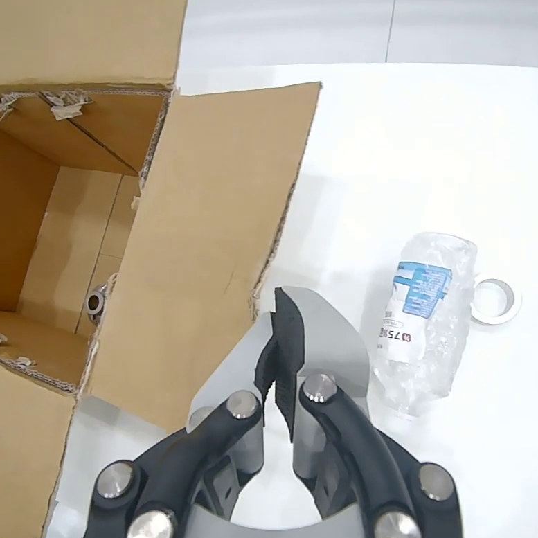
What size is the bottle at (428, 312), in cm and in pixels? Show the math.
Physical span ~ 16.3 cm
Edges: (402, 413), (449, 234)
Span in the image = sqrt((449 - 402)**2 + (413 - 234)**2) = 185 px
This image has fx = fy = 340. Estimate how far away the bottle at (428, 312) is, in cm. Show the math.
Depth = focal length * physical span / span in the image = 340 * 16.3 / 185 = 30.0 cm
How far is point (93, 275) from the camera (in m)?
0.43
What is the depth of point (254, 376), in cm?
9.3
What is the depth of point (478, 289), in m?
0.32
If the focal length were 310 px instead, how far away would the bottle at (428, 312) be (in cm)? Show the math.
Depth = focal length * physical span / span in the image = 310 * 16.3 / 185 = 27.3 cm
